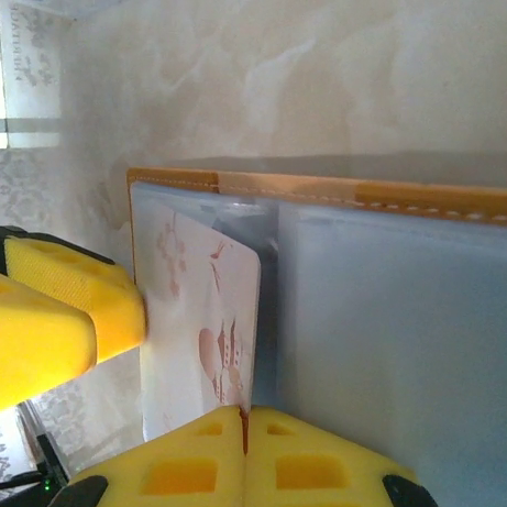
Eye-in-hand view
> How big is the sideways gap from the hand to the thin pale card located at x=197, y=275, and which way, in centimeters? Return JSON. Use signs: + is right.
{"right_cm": -1.1}
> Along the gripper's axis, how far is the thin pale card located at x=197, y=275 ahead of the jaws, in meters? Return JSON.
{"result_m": 0.024}
